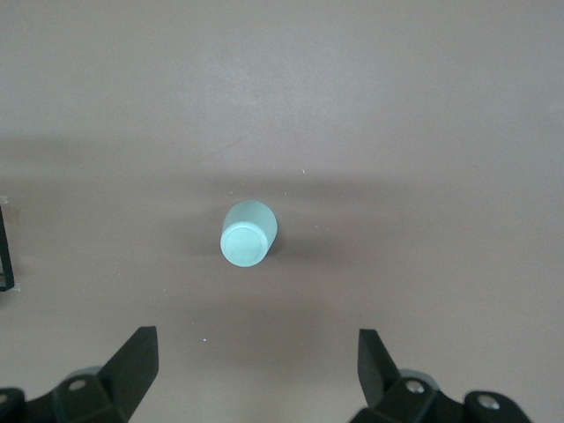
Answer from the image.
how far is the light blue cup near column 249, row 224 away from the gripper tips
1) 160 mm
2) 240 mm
2) 240 mm
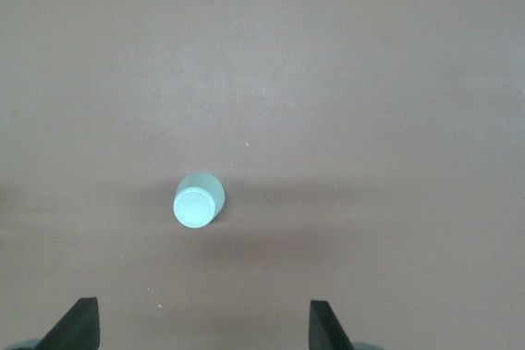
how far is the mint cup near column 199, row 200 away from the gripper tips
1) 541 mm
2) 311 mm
2) 311 mm
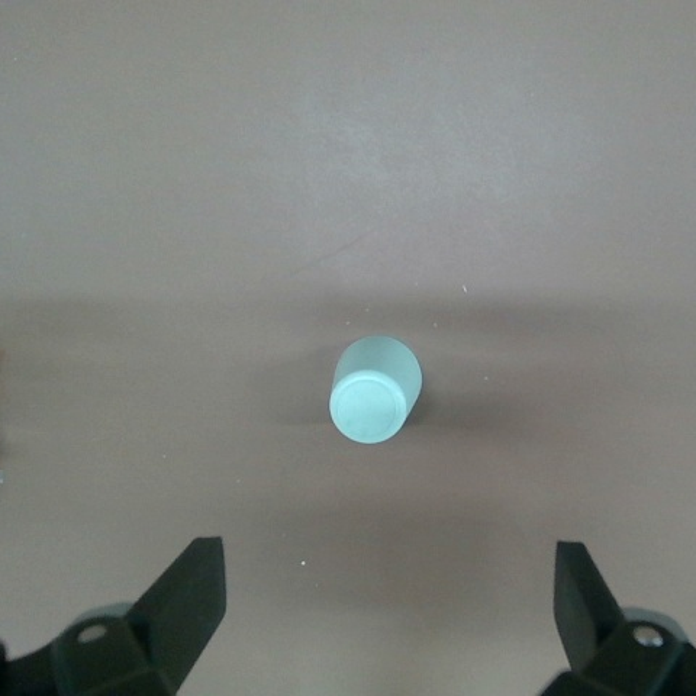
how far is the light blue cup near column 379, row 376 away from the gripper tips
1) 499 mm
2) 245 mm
2) 245 mm
